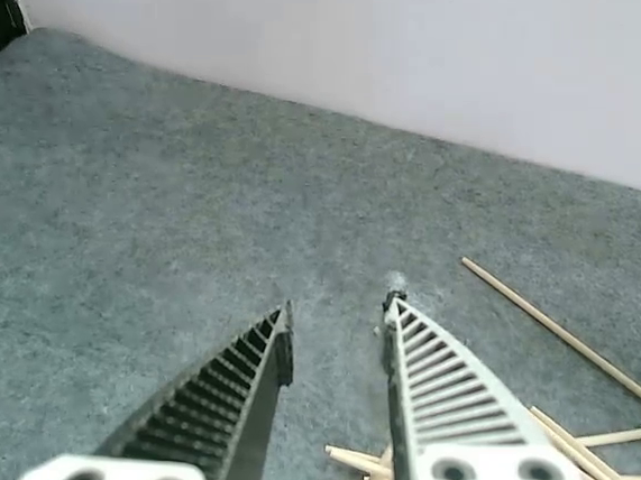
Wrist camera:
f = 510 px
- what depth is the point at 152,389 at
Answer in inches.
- 11.9 inches
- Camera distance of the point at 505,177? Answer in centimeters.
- 46.3 centimeters
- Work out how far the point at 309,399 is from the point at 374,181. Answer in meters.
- 0.196 meters
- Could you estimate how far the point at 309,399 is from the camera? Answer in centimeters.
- 31.4 centimeters
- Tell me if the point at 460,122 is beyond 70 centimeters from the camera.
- no
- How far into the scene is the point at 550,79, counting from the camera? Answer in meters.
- 0.438 meters
